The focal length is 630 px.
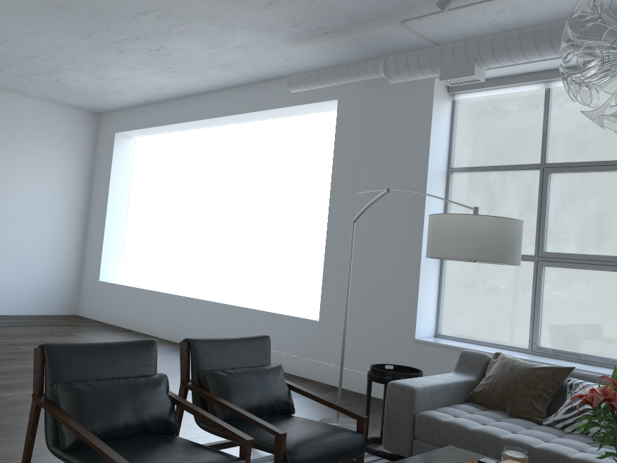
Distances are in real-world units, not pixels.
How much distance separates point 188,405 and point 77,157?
24.8ft

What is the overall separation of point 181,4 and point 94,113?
5.36 metres

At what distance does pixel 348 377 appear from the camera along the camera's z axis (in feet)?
19.7

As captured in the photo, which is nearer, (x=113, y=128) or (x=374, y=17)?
(x=374, y=17)

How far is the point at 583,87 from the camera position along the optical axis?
1.93m

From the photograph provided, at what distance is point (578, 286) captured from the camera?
53.9 feet

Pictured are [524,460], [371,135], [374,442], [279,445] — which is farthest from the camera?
[371,135]

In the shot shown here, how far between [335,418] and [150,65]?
450 cm

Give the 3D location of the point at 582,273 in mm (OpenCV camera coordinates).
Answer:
(7509, 1149, 17194)

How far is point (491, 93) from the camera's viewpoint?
5560 millimetres

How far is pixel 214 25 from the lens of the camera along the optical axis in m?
5.61

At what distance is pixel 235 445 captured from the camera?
3650 millimetres

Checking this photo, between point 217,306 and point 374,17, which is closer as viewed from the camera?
point 374,17

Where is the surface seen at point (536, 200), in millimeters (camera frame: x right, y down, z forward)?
(6339, -856, 17392)

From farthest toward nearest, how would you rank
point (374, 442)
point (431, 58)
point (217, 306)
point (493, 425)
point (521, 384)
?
point (217, 306), point (431, 58), point (374, 442), point (521, 384), point (493, 425)

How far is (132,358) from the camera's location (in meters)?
3.30

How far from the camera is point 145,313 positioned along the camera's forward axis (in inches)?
337

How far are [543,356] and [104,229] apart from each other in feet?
22.4

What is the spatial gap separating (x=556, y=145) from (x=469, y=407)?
613 inches

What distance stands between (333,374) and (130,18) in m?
3.84

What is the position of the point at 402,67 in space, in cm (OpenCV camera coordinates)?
(76, -132, 502)

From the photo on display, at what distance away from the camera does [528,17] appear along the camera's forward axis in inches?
191

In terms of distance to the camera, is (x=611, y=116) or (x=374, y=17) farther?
(x=374, y=17)
